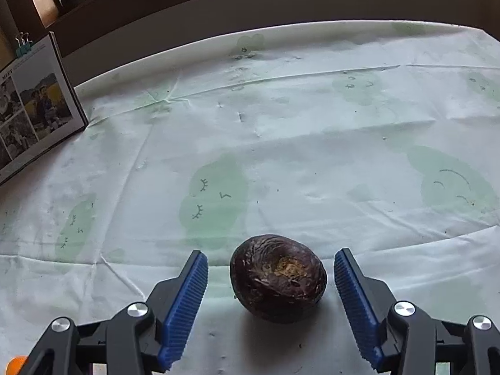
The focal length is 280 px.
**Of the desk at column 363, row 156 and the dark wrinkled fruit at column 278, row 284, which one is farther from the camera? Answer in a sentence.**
Of the dark wrinkled fruit at column 278, row 284 and the desk at column 363, row 156, the one sitting further away is the desk.

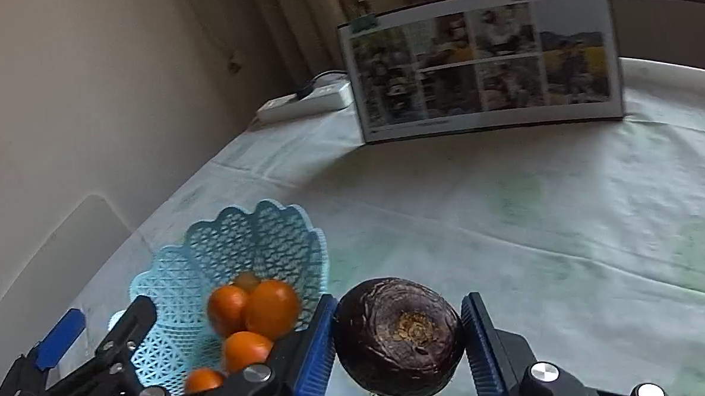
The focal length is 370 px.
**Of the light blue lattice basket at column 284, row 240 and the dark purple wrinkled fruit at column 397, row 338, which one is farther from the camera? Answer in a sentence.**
Of the dark purple wrinkled fruit at column 397, row 338 and the light blue lattice basket at column 284, row 240, the one sitting further away is the light blue lattice basket.

